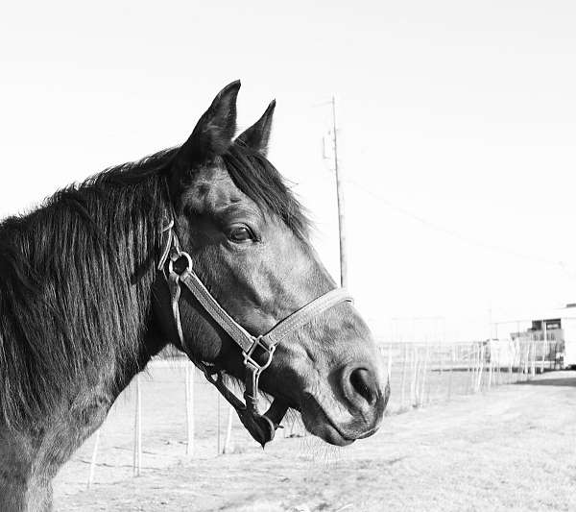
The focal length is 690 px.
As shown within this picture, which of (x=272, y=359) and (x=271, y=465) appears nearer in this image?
(x=272, y=359)

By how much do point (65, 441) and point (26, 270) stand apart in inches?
22.0

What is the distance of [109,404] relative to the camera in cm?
231

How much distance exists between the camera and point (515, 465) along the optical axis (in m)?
10.1

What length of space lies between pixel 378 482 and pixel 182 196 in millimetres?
7599

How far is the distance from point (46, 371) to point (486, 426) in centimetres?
1426

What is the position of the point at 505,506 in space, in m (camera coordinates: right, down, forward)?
(2.43, 2.80, 7.74)

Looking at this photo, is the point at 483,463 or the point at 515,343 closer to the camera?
the point at 483,463

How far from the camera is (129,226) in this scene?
7.63 feet

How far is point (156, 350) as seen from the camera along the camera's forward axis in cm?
244

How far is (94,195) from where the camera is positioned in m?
2.38

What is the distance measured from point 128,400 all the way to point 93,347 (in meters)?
0.62

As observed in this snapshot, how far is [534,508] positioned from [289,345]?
21.5ft

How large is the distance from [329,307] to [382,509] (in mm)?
6033

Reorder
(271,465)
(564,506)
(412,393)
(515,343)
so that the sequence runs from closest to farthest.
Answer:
(564,506)
(271,465)
(412,393)
(515,343)

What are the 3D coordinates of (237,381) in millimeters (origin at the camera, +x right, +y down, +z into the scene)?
(-177, 442, 2432)

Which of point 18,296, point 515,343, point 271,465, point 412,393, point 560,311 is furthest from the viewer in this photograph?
point 560,311

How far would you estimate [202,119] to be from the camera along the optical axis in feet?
7.43

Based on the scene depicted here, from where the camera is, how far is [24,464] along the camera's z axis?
83.1 inches

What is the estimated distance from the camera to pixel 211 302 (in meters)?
2.27

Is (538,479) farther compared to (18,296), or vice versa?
(538,479)

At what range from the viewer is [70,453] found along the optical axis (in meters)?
2.25

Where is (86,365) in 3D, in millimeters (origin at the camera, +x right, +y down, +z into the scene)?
(-646, 351, 2221)
